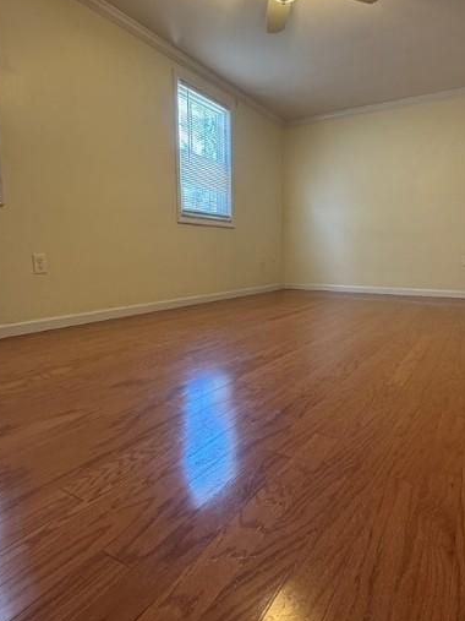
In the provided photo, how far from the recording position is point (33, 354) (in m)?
1.99

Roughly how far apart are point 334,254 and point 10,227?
3447mm

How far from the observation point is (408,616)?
1.68 ft

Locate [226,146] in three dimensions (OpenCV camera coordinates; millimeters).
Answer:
(-33, -1699, 3953)

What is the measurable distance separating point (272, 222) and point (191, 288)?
5.51ft

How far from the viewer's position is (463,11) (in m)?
2.41

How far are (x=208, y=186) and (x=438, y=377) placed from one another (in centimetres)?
292

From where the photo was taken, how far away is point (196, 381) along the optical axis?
1.54 metres

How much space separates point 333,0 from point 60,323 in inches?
108

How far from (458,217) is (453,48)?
63.1 inches

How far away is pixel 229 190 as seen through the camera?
402 centimetres

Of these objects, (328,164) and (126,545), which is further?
(328,164)

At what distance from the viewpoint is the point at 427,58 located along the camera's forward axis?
3.05 m

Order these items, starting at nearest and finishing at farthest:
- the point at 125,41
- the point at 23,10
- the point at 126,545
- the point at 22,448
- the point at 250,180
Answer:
the point at 126,545
the point at 22,448
the point at 23,10
the point at 125,41
the point at 250,180

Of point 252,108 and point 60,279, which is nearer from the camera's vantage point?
point 60,279

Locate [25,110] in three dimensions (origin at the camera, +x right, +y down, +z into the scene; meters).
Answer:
(-1.18, -1.16, 2.35)

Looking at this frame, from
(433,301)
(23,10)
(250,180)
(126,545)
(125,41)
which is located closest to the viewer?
(126,545)

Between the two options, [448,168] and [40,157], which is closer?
[40,157]

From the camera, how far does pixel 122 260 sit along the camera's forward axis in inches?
118

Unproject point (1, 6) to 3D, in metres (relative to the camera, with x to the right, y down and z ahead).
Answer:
(-1.24, -1.66, 2.22)

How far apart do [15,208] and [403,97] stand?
3.84 m

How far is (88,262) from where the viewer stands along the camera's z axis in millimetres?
2771

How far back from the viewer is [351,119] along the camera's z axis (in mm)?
4326
